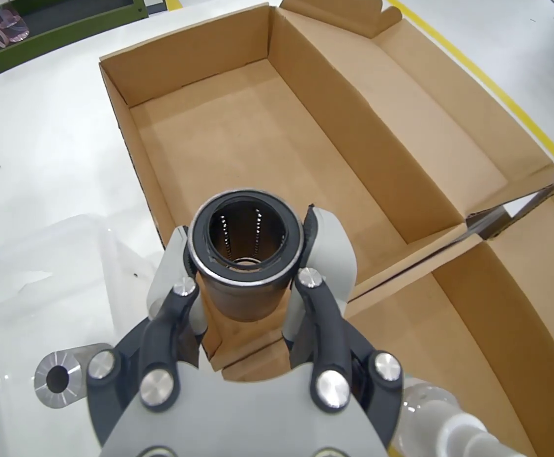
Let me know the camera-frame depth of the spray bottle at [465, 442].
The camera is 8.7 cm from the spray bottle at [465, 442].
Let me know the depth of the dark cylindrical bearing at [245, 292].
The camera is 9.8 cm from the dark cylindrical bearing at [245, 292].
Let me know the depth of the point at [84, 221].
The camera is 13.3 cm from the point at [84, 221].
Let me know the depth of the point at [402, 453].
The camera is 11.0 cm from the point at [402, 453].
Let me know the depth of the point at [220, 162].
The camera is 25.8 cm from the point at [220, 162].
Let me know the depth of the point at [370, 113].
The camera is 21.5 cm from the point at [370, 113].
